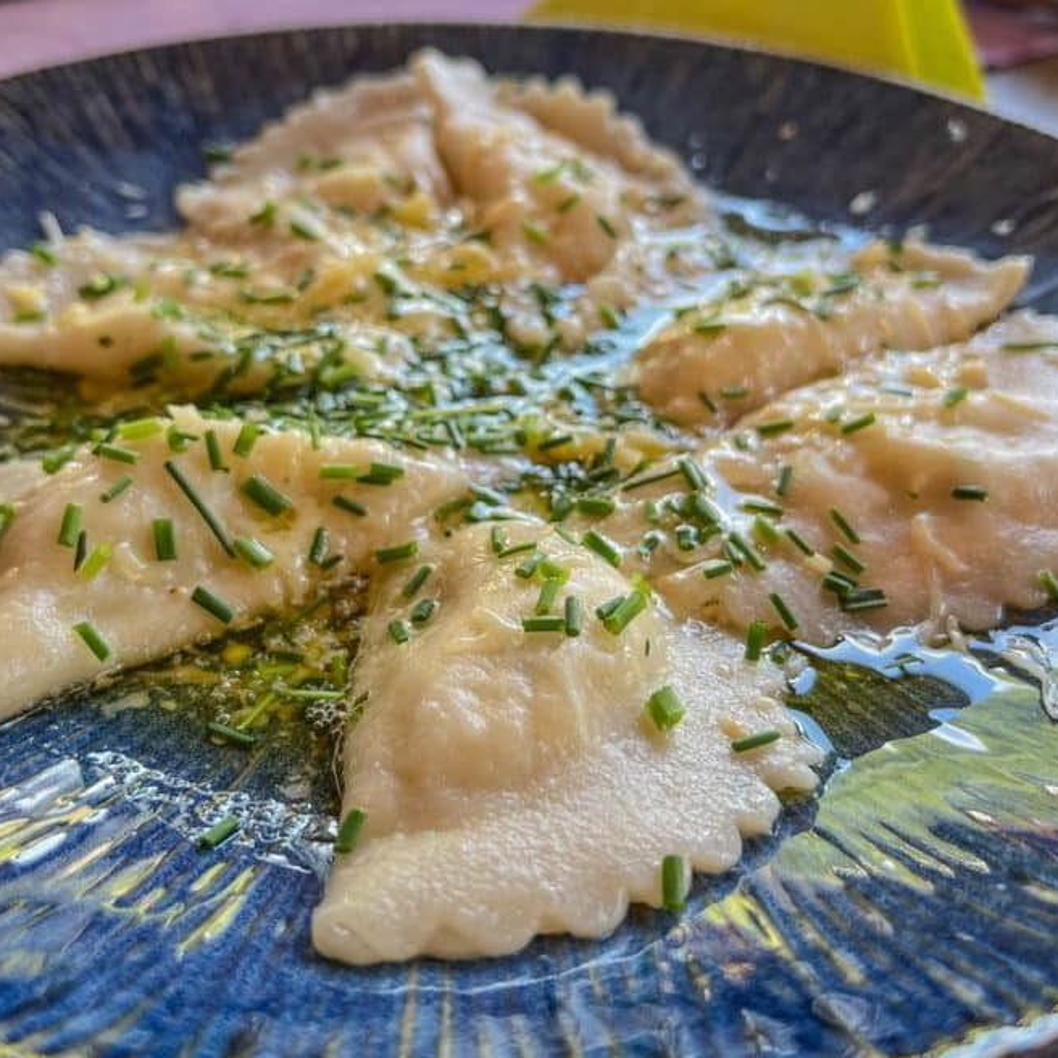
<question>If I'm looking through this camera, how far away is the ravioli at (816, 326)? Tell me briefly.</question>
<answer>Roughly 451 millimeters.</answer>
